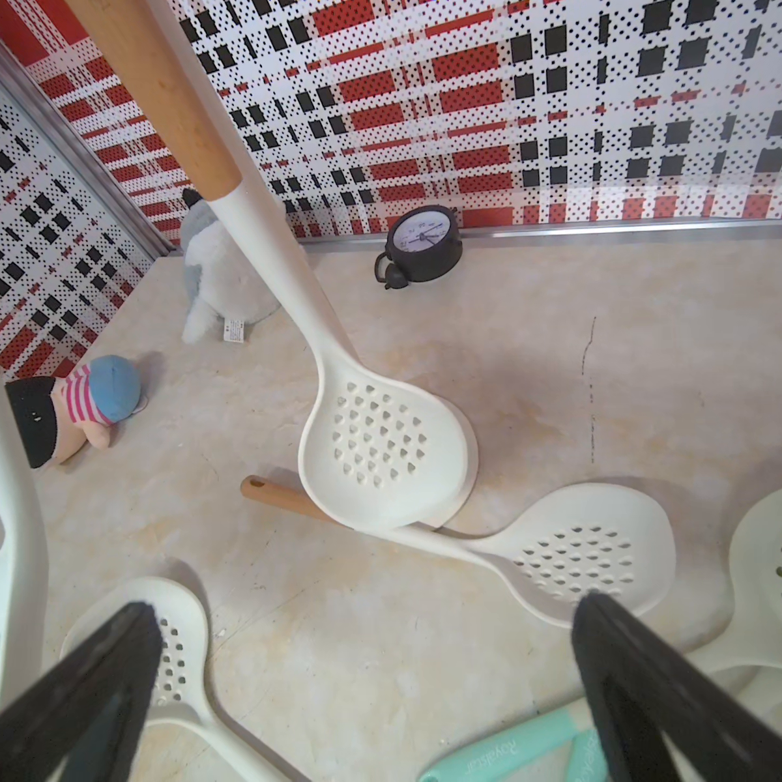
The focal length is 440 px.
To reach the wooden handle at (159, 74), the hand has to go left.
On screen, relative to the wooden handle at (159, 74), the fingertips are lower.
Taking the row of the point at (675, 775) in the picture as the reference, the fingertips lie above it.
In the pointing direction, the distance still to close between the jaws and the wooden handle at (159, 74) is 10.5 centimetres.
